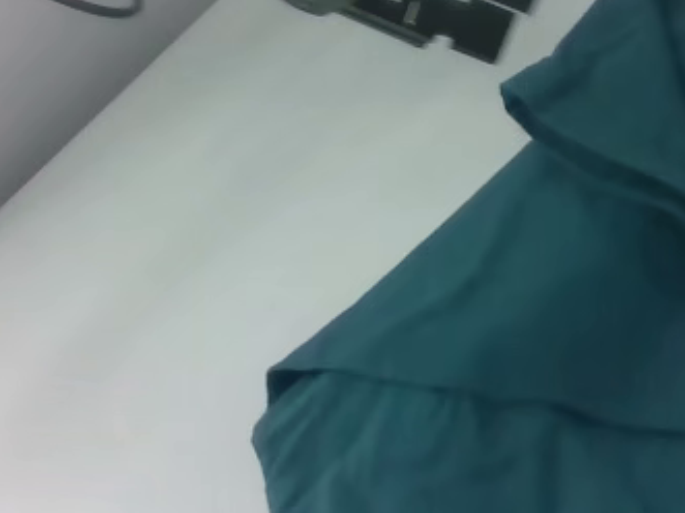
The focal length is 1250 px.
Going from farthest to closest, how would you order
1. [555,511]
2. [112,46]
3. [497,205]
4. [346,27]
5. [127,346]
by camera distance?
[112,46]
[346,27]
[127,346]
[497,205]
[555,511]

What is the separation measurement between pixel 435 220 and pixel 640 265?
0.362 ft

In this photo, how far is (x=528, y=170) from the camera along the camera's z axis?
0.468m

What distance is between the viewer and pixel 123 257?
2.108ft

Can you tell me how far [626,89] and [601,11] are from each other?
5.8cm

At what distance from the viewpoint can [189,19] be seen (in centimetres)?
84.9

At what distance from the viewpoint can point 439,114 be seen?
0.545 meters

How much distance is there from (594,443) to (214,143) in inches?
13.86

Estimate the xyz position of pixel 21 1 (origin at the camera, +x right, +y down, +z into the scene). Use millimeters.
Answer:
(-200, -160, 793)

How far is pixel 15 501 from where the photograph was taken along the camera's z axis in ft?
1.802

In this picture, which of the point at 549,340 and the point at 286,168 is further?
the point at 286,168

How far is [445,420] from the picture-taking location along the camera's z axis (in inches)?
16.14

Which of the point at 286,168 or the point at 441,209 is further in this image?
the point at 286,168

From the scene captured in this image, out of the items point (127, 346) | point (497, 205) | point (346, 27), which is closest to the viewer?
point (497, 205)

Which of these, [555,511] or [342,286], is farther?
[342,286]

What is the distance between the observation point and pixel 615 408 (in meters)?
0.371

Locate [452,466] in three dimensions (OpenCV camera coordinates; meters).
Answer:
(0.034, 0.066, 0.395)

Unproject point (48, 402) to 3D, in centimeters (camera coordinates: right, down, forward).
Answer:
(-13.5, 6.7, 59.0)

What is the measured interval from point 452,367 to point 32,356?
0.923 ft

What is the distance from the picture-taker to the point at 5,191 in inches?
32.52

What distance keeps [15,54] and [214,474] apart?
0.422m

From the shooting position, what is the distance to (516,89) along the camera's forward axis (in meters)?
0.493

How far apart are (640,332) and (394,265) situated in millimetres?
126
